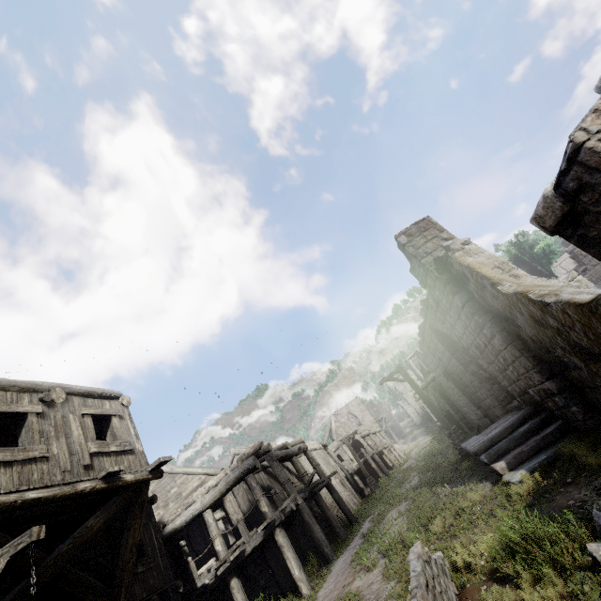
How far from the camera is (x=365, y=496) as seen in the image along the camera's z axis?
2695 cm

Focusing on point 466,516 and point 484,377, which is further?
point 484,377

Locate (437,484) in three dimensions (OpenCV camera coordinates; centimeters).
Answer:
(560, 752, 1231)

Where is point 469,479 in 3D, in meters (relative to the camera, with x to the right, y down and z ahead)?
(5.38, 5.71, 9.59)

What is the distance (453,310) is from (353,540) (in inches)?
393

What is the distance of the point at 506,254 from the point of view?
34.9 metres

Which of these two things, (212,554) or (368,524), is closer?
(368,524)

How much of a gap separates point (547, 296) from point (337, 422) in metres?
36.0

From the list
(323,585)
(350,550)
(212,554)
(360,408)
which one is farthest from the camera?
(360,408)

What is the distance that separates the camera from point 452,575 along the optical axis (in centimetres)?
579

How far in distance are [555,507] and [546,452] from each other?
2456 millimetres

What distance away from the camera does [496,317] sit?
309 inches

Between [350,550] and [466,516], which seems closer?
[466,516]

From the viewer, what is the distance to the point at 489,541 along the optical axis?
541 centimetres

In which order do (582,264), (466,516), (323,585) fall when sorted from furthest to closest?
1. (582,264)
2. (323,585)
3. (466,516)

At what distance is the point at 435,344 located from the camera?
570 inches

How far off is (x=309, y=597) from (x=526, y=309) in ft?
34.0

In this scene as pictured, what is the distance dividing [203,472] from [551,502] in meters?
14.8

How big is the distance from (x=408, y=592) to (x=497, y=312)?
6.39 metres

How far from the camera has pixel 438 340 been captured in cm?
1370

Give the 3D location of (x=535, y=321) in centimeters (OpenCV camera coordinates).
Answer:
(508, 46, 649)

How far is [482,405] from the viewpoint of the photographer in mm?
14227

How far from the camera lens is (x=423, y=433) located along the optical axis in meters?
54.5
